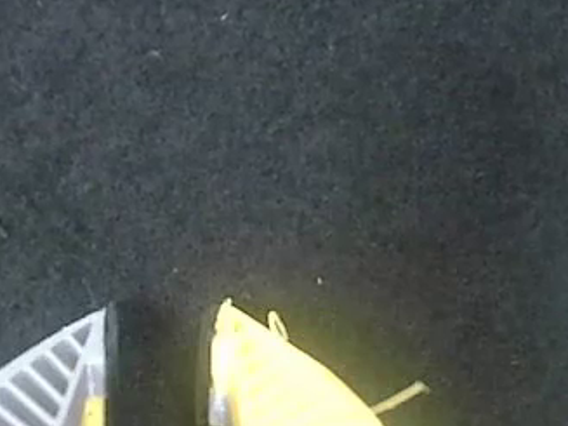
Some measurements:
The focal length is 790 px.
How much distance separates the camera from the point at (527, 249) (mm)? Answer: 141mm
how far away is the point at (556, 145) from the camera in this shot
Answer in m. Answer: 0.14m
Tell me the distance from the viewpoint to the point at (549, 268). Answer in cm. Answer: 14cm
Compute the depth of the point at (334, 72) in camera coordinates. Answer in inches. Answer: 5in
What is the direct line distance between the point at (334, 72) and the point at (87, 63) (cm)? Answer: 4cm
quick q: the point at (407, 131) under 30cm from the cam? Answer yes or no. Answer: yes
